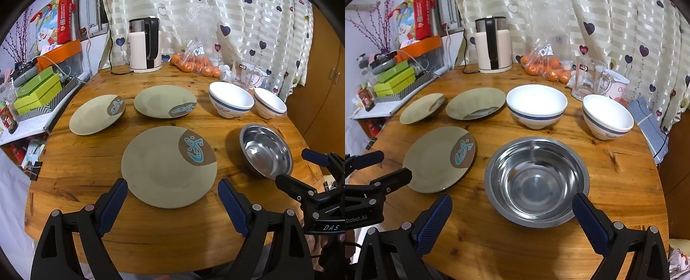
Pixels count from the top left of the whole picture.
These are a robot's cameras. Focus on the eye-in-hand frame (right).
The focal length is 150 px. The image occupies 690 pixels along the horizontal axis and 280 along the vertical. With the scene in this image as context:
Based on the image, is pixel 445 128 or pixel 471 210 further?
pixel 445 128

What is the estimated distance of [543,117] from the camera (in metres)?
0.227

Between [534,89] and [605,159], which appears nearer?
[605,159]

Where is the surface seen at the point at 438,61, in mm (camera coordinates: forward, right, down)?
(686, -455, -479)

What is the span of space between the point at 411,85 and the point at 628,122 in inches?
30.21

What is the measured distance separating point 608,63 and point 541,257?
2.222 ft

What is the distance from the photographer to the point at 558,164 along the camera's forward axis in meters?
0.204

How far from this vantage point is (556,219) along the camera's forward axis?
0.132 meters

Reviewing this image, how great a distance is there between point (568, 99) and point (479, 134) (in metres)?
0.256

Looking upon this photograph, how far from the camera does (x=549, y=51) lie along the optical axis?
435 millimetres

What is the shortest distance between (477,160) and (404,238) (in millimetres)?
192

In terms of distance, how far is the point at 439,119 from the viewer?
32.6 centimetres

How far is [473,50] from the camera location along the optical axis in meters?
0.615

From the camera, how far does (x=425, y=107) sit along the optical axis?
0.360 meters

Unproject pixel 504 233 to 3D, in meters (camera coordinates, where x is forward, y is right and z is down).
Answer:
(0.153, -0.015, 0.114)

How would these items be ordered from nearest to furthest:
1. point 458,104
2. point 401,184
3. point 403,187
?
point 401,184 → point 403,187 → point 458,104

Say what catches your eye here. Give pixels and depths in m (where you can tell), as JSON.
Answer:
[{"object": "shiny stainless-steel bowl", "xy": [535, 181], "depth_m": 0.202}, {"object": "blue band", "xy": [537, 118]}, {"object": "clear glass jug", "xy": [590, 81]}]

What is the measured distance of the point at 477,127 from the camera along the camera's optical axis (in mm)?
296
